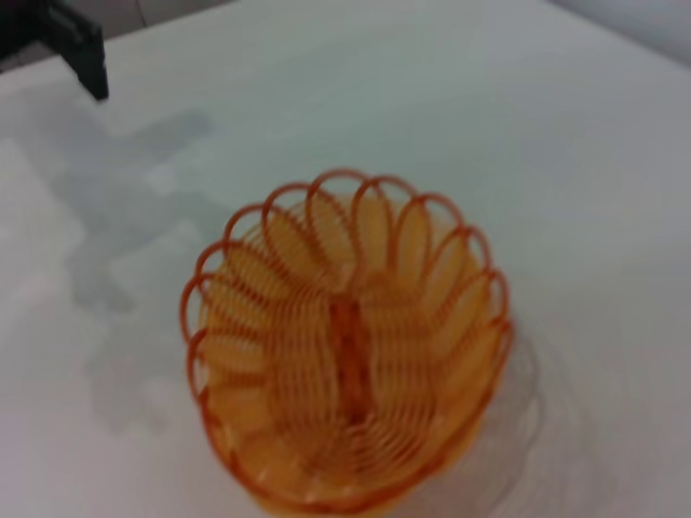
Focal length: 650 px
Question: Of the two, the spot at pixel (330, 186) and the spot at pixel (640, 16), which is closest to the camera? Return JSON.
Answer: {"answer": "spot at pixel (330, 186)"}

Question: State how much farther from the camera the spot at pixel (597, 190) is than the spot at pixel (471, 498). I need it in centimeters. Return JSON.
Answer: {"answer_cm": 14.2}

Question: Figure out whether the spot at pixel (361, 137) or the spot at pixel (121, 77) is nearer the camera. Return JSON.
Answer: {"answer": "spot at pixel (361, 137)"}

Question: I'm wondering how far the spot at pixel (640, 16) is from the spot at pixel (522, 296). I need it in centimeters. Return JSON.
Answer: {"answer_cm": 33.8}

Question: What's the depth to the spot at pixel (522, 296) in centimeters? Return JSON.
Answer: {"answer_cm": 36.5}

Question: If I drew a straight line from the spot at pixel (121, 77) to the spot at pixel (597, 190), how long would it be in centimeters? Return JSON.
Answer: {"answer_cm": 46.0}

